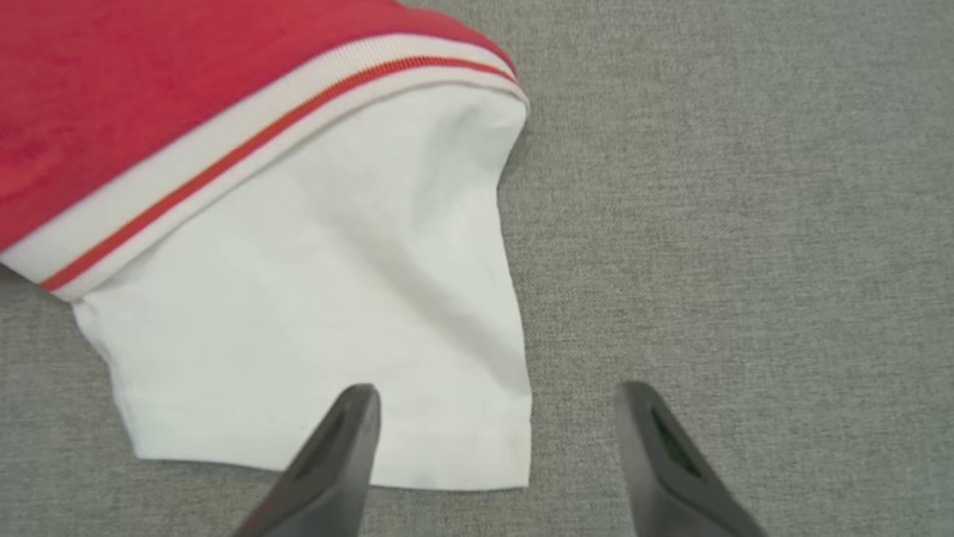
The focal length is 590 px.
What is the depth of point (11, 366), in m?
0.164
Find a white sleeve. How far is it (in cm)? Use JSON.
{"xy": [326, 285], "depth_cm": 16.4}
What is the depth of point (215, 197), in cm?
16.4
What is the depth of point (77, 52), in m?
0.150
